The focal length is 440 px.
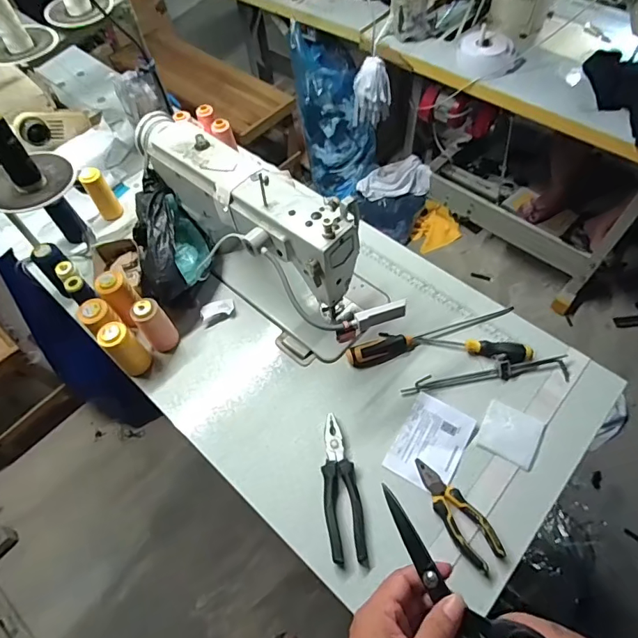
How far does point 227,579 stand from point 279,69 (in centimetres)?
218.3

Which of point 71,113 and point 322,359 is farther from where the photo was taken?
point 71,113

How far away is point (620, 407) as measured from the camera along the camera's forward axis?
136.0 centimetres

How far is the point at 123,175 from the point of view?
3.389ft

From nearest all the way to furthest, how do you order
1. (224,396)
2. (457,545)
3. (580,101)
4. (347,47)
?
1. (457,545)
2. (224,396)
3. (580,101)
4. (347,47)

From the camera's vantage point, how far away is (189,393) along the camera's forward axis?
0.742 metres

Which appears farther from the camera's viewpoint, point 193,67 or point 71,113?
point 193,67

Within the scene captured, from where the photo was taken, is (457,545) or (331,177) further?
(331,177)

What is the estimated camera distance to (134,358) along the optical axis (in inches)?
28.76

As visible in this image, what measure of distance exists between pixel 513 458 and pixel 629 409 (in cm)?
99.0

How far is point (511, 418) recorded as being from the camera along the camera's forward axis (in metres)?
0.689

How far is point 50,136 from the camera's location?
3.487ft

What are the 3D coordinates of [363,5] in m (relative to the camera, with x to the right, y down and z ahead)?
(0.136, -0.949, 1.339)

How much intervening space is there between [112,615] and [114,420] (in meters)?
0.545

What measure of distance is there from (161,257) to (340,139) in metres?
1.057

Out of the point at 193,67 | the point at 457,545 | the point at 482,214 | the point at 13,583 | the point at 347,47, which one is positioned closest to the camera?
the point at 457,545

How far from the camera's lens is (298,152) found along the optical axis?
1867 millimetres

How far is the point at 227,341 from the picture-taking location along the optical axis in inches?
31.26

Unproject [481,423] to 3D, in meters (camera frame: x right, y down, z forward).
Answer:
(0.252, 0.161, 0.686)

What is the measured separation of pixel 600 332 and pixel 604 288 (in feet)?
0.518

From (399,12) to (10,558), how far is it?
186.3 cm

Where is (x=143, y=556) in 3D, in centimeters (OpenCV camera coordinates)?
(-50.8, 68.7, 128.3)

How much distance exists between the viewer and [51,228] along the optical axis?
37.02 inches
